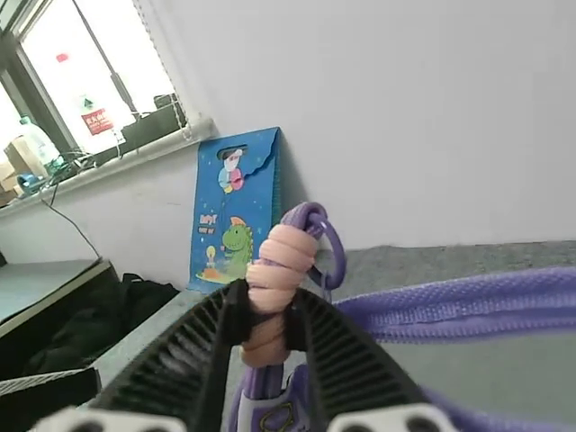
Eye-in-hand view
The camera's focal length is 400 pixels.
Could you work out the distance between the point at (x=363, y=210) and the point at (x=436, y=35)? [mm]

About 250 millimeters apart.

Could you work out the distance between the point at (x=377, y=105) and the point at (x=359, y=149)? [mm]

About 67 millimeters apart.

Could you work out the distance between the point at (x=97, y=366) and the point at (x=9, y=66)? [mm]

About 1054 millimeters apart.

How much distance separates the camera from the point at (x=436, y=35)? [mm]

Somewhere near 434 millimeters.

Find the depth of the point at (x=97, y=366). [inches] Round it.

The depth is 25 inches.

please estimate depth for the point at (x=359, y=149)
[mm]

The camera is 552 millimeters from the point at (x=359, y=149).

